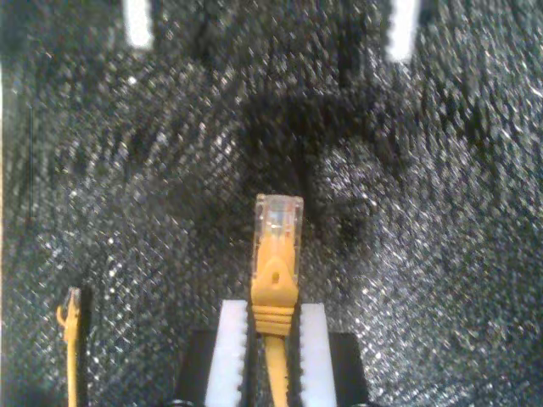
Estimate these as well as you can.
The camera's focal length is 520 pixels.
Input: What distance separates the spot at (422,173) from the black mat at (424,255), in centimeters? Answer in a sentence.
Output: The straight-line distance between the spot at (422,173) and the black mat at (424,255) is 5.9 cm.
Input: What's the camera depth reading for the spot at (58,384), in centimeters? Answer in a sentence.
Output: The distance between the camera and the spot at (58,384) comes out to 39.1 cm.
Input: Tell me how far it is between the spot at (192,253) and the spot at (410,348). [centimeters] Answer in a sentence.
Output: In the real scene, the spot at (192,253) and the spot at (410,348) are separated by 17.2 cm, point to point.
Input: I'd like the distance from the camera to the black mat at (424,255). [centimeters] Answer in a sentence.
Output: The black mat at (424,255) sits 37.1 cm from the camera.
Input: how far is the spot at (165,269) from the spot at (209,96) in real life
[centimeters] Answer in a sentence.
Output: The direct distance between the spot at (209,96) and the spot at (165,269) works out to 13.4 cm.
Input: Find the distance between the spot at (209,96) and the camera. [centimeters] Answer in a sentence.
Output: From the lens, the spot at (209,96) is about 38.7 cm away.
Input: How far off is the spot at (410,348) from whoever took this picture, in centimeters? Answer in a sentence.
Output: The spot at (410,348) appears at a camera distance of 36.9 cm.
